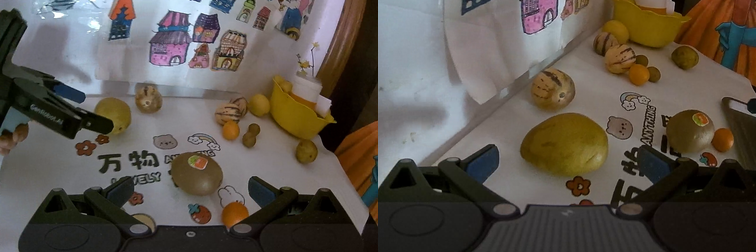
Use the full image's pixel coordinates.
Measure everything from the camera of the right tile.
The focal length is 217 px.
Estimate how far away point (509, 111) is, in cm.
24.0
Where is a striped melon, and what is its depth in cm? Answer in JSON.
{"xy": [552, 89], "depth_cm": 23.2}
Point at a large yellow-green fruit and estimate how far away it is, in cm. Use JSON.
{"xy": [564, 143], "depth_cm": 15.9}
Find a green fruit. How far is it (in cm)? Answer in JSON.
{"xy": [685, 57], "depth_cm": 42.0}
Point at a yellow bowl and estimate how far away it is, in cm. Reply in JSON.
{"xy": [650, 26], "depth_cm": 44.7}
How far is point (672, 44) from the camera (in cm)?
57.8
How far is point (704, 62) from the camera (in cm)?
52.2
